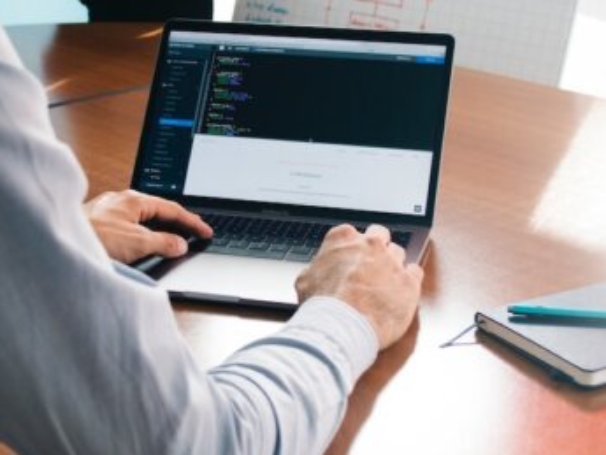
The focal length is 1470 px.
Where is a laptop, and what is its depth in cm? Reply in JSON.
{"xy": [290, 146], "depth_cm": 155.2}
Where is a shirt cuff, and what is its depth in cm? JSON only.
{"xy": [341, 329], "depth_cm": 124.5}
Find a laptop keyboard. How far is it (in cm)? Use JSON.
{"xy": [273, 238], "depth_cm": 150.5}
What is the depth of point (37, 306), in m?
1.004
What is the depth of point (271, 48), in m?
1.595
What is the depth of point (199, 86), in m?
1.593
